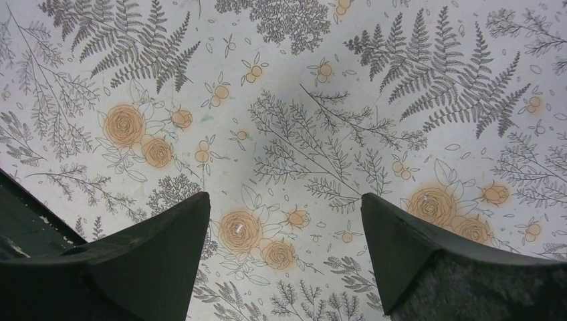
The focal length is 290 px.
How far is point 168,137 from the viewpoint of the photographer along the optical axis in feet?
0.881

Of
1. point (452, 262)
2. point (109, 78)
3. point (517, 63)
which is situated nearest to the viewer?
point (452, 262)

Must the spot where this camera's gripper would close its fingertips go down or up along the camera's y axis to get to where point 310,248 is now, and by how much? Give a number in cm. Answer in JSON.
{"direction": "down", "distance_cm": 6.0}

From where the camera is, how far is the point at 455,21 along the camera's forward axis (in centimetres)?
24.4

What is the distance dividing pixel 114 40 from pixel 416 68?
0.275 m

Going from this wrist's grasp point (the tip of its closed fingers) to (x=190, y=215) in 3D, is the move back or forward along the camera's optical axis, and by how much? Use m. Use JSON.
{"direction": "back", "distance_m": 0.031}

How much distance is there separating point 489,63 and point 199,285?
1.072 ft

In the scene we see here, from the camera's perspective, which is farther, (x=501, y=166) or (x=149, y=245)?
(x=501, y=166)

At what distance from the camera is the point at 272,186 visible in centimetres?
26.4

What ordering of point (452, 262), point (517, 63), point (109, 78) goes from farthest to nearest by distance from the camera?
1. point (109, 78)
2. point (517, 63)
3. point (452, 262)

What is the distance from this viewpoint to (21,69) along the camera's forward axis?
275mm

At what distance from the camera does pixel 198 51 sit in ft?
0.858

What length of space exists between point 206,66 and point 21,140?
0.651 feet

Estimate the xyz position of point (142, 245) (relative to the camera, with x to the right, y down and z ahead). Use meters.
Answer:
(-0.041, 0.023, 0.081)

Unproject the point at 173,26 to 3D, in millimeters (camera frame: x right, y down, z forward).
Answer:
(-102, -125, 262)

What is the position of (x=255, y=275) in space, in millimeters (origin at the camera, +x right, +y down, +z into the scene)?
(-28, 105, 271)

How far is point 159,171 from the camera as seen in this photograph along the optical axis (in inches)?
10.69

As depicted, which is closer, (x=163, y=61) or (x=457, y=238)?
(x=457, y=238)

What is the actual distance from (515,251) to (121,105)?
381 mm

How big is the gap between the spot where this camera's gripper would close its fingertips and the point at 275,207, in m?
0.119

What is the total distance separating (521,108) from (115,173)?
14.53 inches

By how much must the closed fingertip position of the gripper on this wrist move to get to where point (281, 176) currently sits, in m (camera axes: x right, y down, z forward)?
(-0.004, -0.006, 0.114)

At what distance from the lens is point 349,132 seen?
0.841ft

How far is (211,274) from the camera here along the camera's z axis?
0.899 ft

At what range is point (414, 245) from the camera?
8.7 centimetres

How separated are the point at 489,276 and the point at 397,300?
0.175 ft

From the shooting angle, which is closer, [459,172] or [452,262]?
[452,262]
